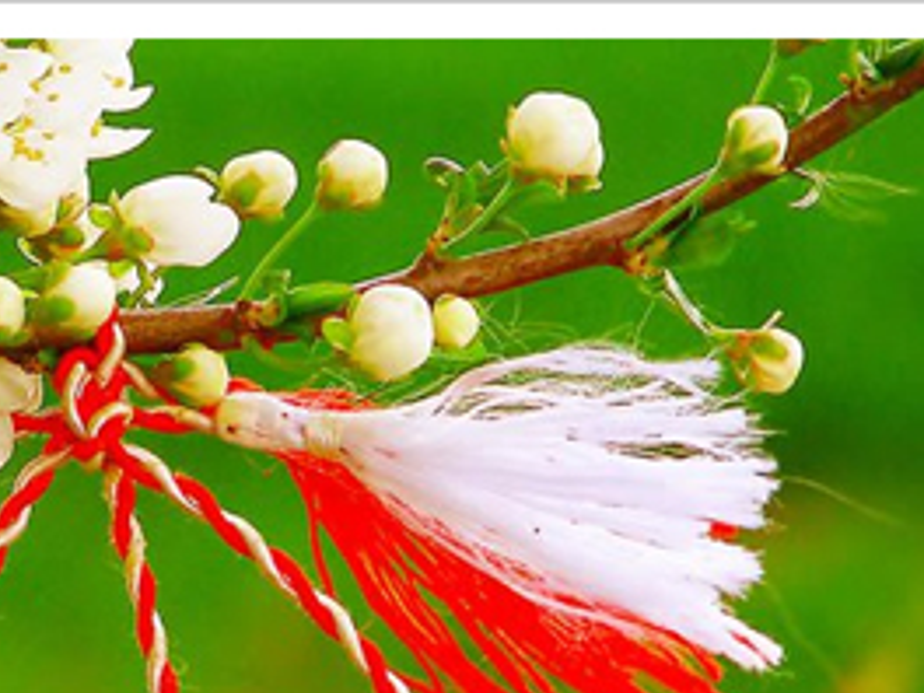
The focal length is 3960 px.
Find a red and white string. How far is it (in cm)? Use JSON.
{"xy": [124, 481], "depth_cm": 39.2}
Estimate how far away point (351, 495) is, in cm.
39.6
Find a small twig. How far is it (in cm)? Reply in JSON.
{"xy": [145, 320], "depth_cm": 38.1}
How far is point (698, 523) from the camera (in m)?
0.39
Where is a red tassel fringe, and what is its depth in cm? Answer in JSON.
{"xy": [505, 645], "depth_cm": 40.4}
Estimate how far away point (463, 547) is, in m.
0.40
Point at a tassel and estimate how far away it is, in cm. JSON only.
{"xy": [540, 544], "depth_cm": 38.8}
